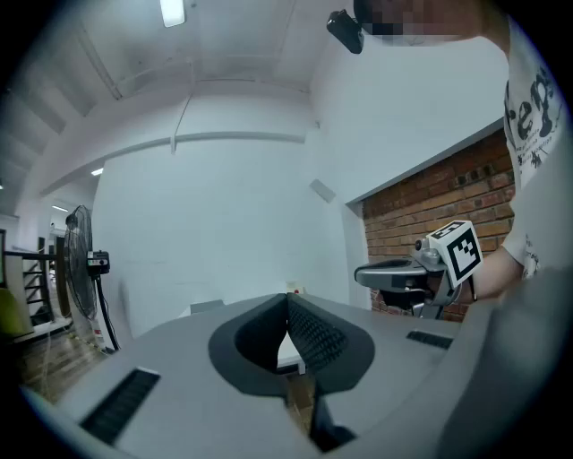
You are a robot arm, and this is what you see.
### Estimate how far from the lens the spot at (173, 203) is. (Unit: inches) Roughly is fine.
35 inches

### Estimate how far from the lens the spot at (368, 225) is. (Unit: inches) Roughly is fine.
41 inches

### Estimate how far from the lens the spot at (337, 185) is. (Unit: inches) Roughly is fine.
44 inches

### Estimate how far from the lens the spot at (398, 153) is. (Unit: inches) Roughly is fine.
24 inches

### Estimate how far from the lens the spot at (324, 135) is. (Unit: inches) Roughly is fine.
48 inches

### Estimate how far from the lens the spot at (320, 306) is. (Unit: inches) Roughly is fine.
3 inches

